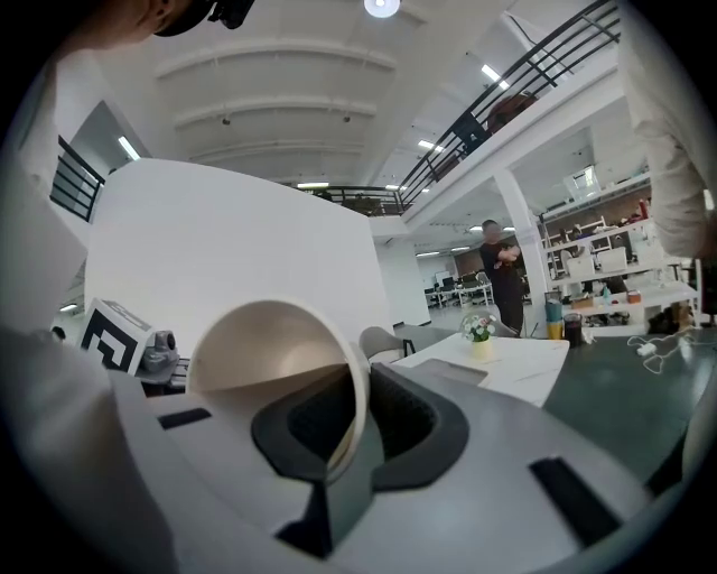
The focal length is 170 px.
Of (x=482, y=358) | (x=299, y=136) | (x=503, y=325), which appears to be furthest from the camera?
(x=299, y=136)

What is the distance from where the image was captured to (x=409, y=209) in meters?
3.66

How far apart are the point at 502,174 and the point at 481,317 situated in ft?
7.66

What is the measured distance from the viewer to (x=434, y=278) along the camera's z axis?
609.5 cm

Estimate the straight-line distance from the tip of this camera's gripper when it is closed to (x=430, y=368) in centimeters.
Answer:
74.3

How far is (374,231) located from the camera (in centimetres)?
364.1

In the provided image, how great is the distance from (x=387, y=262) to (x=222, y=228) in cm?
432.5

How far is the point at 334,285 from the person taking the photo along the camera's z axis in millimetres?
1648

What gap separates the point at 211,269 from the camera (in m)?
1.20

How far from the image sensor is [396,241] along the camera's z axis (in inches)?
191.99

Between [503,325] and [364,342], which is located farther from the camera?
[364,342]

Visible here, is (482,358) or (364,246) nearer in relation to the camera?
(482,358)

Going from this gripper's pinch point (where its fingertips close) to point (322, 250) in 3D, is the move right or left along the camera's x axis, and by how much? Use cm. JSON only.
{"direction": "left", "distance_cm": 39.7}

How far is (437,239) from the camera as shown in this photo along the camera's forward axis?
547.0 centimetres

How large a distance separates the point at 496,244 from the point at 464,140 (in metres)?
2.28

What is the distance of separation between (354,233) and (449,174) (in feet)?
7.07

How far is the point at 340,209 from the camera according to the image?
5.944 feet

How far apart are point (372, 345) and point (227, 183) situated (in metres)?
2.27

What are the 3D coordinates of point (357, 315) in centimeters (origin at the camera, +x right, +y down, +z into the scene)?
(-4.5, 33.1, 169.6)

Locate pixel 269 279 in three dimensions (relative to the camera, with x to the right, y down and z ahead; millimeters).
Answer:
(-838, -31, 1410)

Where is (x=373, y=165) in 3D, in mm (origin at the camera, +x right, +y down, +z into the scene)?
(366, -3854, 4872)

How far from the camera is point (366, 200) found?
3989mm

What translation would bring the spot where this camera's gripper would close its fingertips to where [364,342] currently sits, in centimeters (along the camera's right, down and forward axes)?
(2.9, 53.1, 149.8)

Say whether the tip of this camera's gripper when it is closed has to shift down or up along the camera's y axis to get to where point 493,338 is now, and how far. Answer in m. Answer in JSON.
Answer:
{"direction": "down", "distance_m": 0.261}

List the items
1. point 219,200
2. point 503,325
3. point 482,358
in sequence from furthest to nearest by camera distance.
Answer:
point 219,200
point 503,325
point 482,358

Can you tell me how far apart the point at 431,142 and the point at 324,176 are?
161.90 inches

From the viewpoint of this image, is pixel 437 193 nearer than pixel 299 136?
Yes
